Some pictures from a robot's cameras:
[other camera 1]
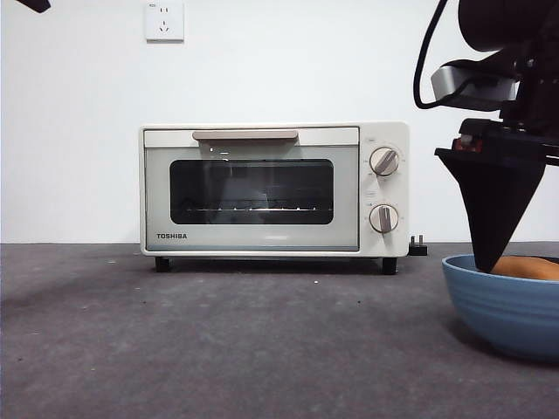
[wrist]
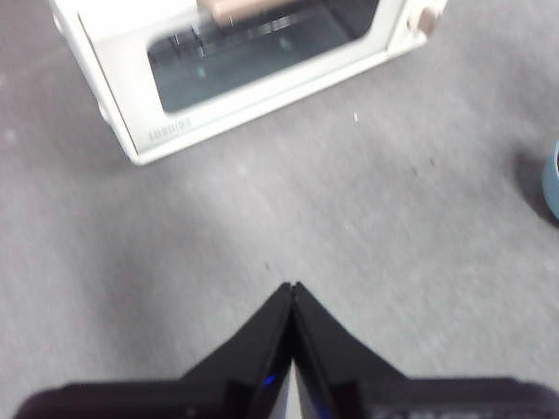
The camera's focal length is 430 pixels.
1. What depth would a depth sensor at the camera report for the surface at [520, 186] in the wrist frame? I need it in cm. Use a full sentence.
The range from the camera to the surface at [520, 186] in the wrist frame is 46.1 cm.
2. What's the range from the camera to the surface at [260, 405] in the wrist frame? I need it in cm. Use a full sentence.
The surface at [260, 405] in the wrist frame has a depth from the camera of 7.9 cm.
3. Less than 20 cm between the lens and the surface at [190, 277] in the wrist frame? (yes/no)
No
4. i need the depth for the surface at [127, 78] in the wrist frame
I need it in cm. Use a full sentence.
The scene depth at the surface at [127, 78] in the wrist frame is 32.3 cm.
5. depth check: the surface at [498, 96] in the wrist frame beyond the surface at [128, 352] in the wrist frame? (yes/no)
Yes
